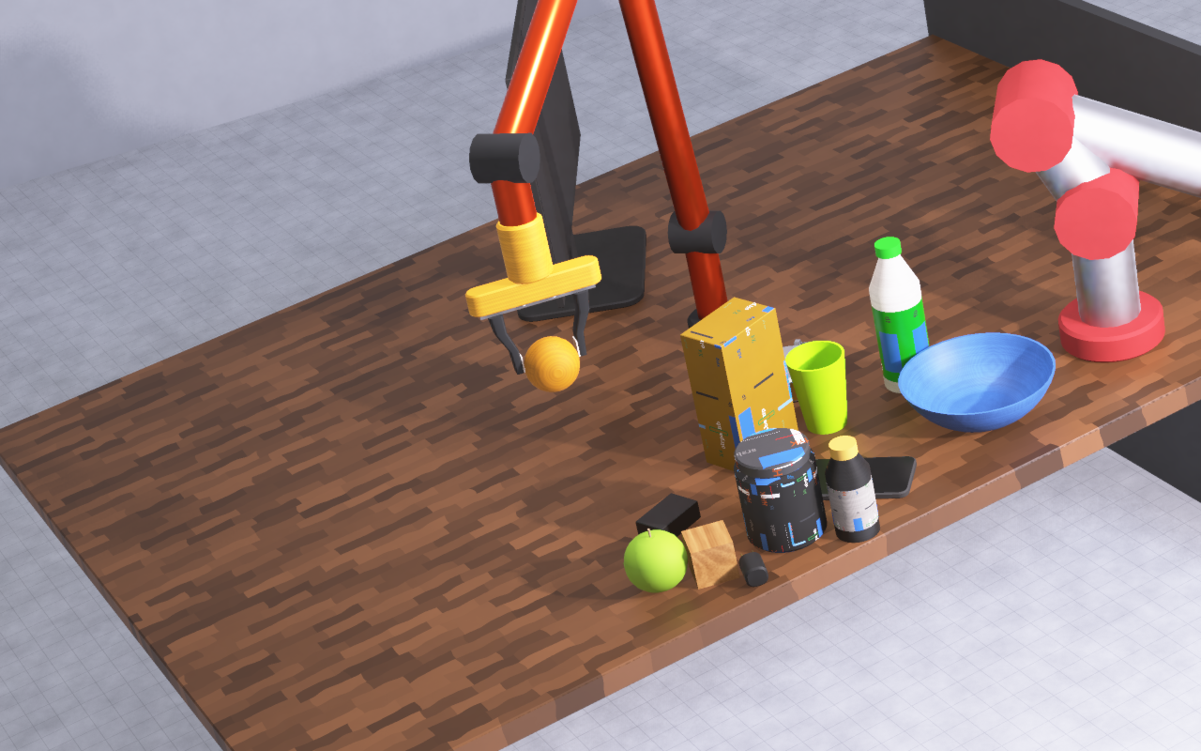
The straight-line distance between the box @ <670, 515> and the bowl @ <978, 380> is 0.42 m.
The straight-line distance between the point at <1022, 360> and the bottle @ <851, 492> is 0.35 m.
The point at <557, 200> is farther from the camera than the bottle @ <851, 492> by 0.53 m.
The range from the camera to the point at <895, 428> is 3.11 m.
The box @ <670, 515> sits 3.00 m from the camera.
